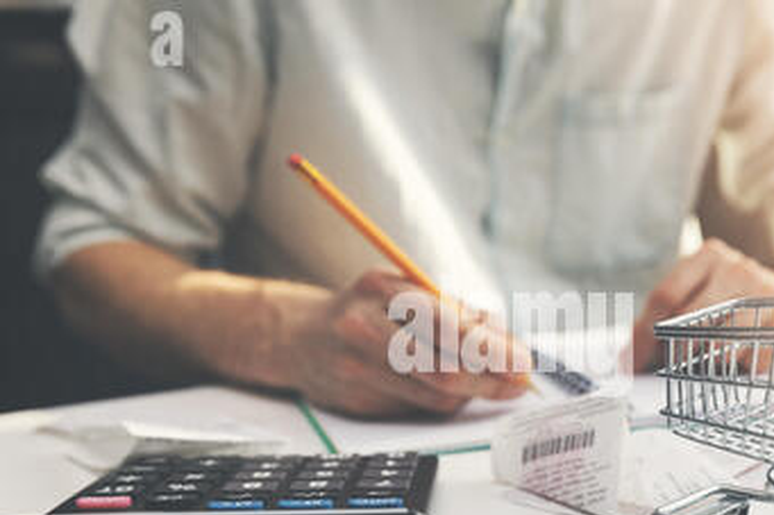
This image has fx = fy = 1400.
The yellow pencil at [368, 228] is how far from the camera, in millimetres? About 716 millimetres
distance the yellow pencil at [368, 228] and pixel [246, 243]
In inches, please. About 14.2 inches
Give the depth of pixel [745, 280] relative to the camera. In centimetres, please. About 80.1 centimetres
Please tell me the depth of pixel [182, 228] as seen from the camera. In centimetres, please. About 97.1 centimetres
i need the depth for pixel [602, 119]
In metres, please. About 1.031 metres
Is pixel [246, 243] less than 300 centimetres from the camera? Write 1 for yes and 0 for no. 1
